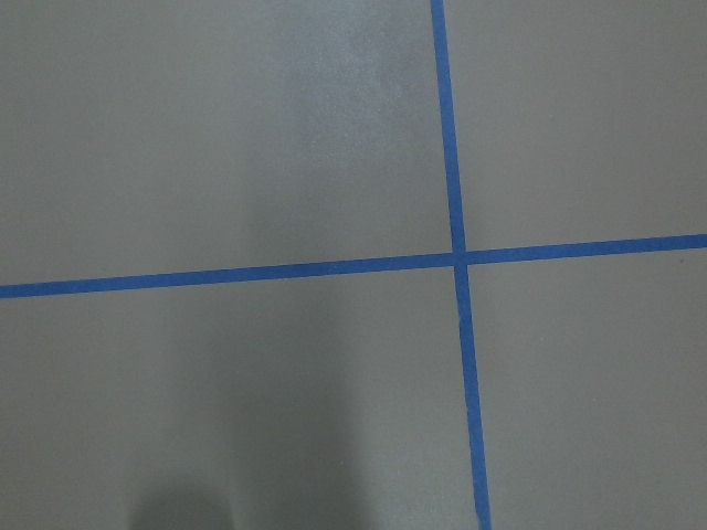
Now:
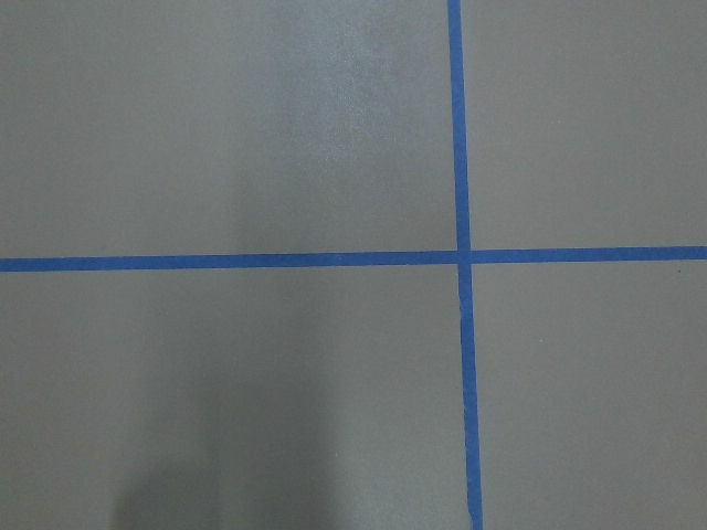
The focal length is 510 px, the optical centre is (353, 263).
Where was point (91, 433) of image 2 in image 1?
[103, 450]
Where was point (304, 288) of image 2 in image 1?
[302, 298]
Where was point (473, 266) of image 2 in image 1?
[469, 267]
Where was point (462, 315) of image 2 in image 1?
[460, 317]
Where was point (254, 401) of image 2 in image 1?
[259, 412]
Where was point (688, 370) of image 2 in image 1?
[695, 361]
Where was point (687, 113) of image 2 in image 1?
[683, 97]
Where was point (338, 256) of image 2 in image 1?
[334, 265]
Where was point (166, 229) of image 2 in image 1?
[164, 247]
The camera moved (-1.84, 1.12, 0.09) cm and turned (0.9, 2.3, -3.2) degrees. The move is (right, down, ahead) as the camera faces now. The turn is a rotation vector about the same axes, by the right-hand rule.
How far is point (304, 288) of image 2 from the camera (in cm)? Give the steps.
Match in image 1: (302, 298)
Lens distortion: small
Without the rotation = (302, 298) rotated by (-0.9, -2.3, 3.2) degrees = (279, 303)
Disparity in x = 279 - 304 = -25 px
Pixels from centre = 279 - 353 = -74 px
Depth = (focal length * move right - pixels from centre * move ahead) / disparity = (510 * (-1.84) - (-74) * 0.09) / (-25) = (-938.4 - (-6.66)) / (-25) = -931.74 / (-25) = 37.3 cm
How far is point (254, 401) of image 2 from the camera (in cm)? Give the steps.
Match in image 1: (259, 412)
Lens distortion: small
Without the rotation = (259, 412) rotated by (-0.9, -2.3, 3.2) degrees = (229, 416)
Disparity in x = 229 - 254 = -25 px
Pixels from centre = 229 - 353 = -124 px
Depth = (focal length * move right - pixels from centre * move ahead) / disparity = (510 * (-1.84) - (-124) * 0.09) / (-25) = (-938.4 - (-11.16)) / (-25) = -927.24 / (-25) = 37.1 cm
